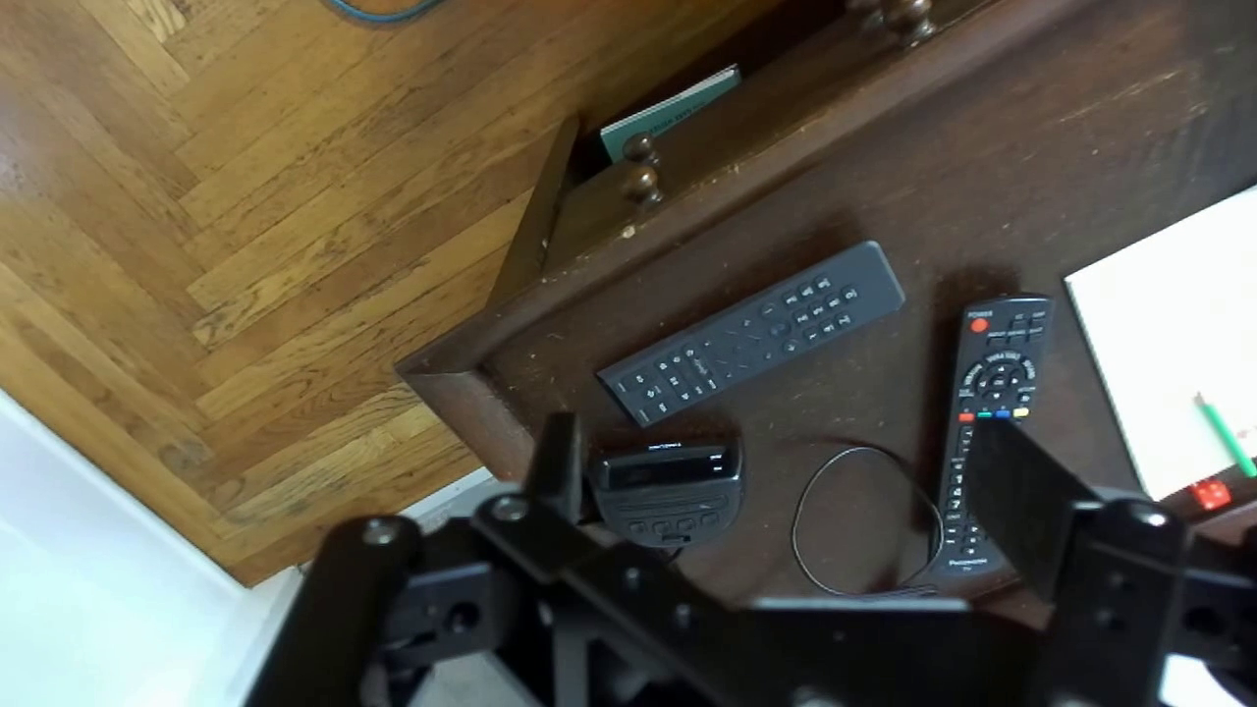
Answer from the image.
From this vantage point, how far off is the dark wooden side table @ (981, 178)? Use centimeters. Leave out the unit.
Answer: 37.8
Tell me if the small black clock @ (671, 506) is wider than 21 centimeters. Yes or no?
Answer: No
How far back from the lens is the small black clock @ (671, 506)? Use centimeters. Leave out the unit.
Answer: 45.0
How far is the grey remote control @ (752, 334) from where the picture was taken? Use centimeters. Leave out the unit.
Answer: 40.3
